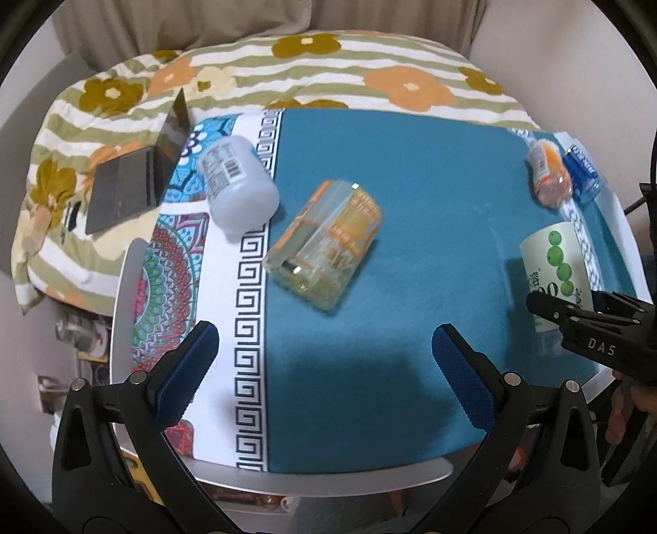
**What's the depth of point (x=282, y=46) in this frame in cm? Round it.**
Around 72 cm.

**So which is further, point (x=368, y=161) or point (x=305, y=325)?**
The more distant is point (x=368, y=161).

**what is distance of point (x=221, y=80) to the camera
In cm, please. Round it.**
Around 67 cm.

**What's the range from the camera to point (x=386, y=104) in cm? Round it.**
The camera is 59 cm from point (x=386, y=104).

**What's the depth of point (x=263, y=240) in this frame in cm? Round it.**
Estimated at 22 cm.

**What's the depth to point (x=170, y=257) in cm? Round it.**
That's 21 cm.

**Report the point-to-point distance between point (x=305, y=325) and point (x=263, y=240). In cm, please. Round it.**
About 8 cm, straight-line.

